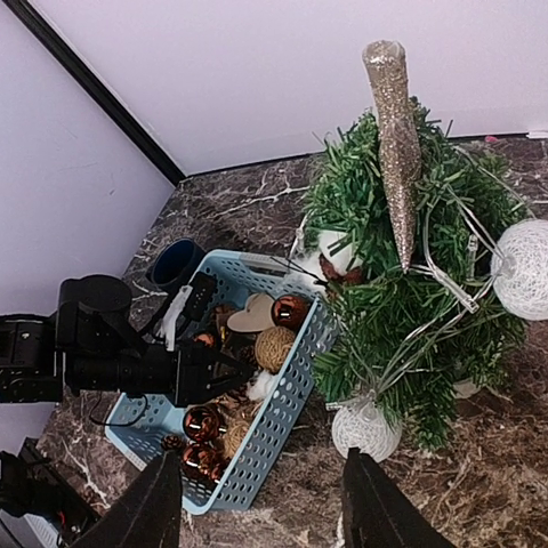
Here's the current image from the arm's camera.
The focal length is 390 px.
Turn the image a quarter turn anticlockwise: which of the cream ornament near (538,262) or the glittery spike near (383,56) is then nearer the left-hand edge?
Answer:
the glittery spike
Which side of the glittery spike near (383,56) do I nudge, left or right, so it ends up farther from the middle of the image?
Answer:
left
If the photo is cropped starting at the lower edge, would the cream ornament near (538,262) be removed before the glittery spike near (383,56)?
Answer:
yes
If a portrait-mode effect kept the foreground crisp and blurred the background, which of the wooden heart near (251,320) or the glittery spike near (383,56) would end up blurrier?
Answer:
the wooden heart
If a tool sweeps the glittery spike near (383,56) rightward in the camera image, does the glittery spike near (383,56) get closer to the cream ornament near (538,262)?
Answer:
yes
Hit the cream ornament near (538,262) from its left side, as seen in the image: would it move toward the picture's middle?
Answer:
no
